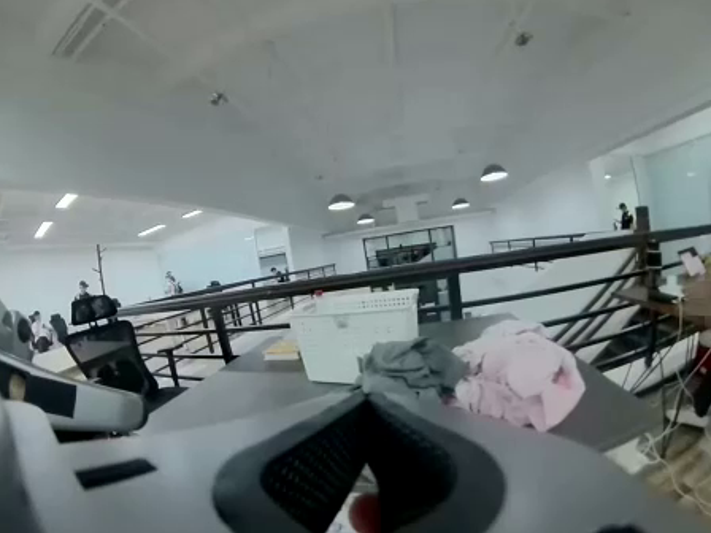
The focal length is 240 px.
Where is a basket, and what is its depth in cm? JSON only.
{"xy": [338, 330], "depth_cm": 61.4}
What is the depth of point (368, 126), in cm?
382.7
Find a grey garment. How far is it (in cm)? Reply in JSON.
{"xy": [419, 367], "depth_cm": 40.8}
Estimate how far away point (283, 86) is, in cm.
265.1
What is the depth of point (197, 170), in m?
2.622
